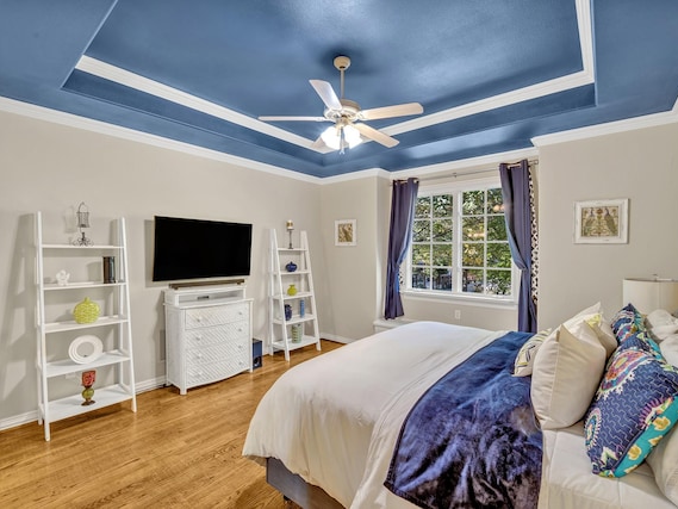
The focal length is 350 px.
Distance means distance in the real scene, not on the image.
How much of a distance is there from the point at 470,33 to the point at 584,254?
7.42ft

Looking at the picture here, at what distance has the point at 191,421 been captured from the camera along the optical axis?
2.74 m

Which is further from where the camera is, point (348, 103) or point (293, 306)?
point (293, 306)

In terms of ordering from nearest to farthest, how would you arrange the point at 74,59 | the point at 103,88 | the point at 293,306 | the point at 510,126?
the point at 74,59 → the point at 103,88 → the point at 510,126 → the point at 293,306

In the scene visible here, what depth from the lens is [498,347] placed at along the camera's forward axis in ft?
7.73

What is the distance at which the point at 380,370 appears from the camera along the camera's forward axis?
74.5 inches

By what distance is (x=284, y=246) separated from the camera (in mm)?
4747

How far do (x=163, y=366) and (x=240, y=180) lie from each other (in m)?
2.21

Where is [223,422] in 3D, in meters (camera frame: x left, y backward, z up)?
(0.92, -2.75, -1.34)

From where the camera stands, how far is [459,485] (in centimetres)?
124

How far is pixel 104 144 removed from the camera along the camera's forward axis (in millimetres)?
3008

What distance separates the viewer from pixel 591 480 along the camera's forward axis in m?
1.11

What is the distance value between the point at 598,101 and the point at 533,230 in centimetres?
144

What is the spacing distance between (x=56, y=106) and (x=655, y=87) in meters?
4.37

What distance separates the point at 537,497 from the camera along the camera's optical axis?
44.3 inches

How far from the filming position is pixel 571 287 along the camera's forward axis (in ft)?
11.1

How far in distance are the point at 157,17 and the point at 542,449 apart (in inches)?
109

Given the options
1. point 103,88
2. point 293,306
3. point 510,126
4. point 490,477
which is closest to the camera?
point 490,477

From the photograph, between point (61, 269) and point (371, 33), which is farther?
point (61, 269)

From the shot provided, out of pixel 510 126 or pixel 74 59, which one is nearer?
pixel 74 59

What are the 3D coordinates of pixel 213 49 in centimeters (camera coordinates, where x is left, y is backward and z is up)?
(84, -229, 137)

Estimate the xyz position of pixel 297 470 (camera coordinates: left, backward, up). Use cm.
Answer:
(19, -161, -100)

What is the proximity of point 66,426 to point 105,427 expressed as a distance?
312 millimetres
